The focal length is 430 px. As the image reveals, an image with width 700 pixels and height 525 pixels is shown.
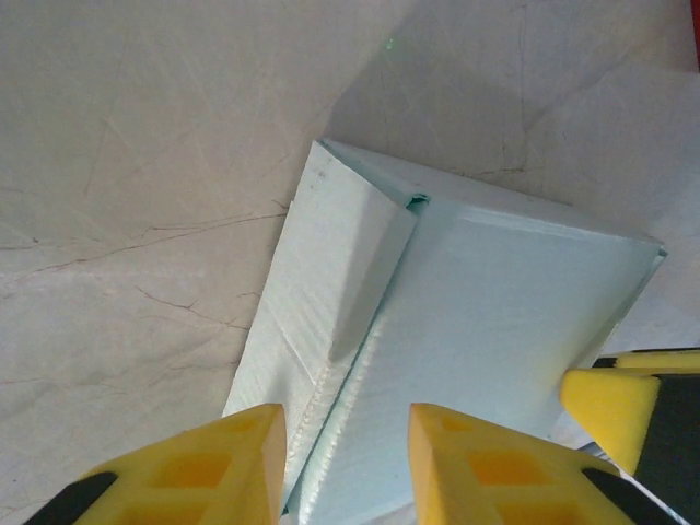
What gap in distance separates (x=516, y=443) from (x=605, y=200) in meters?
0.18

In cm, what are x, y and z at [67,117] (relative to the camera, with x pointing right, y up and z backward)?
(-5.5, 2.9, -8.4)

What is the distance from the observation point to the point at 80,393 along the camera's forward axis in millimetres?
117

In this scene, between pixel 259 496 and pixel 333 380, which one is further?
pixel 333 380

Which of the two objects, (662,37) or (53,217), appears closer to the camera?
(53,217)

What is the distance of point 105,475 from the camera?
62mm

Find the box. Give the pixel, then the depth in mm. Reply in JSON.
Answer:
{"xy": [503, 317], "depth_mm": 119}

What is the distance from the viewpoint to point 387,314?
9.0 cm

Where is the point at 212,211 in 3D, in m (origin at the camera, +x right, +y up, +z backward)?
(-0.033, 0.013, -0.110)

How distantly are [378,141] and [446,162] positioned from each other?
0.03 meters

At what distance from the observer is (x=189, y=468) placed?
0.230 ft

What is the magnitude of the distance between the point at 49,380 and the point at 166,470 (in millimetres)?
65

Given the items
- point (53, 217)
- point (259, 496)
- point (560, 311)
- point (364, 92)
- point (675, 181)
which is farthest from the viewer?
point (675, 181)

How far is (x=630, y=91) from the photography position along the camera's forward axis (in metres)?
0.17

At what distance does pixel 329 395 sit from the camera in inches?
3.94

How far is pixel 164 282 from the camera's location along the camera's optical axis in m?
0.11

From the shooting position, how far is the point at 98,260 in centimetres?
10.1
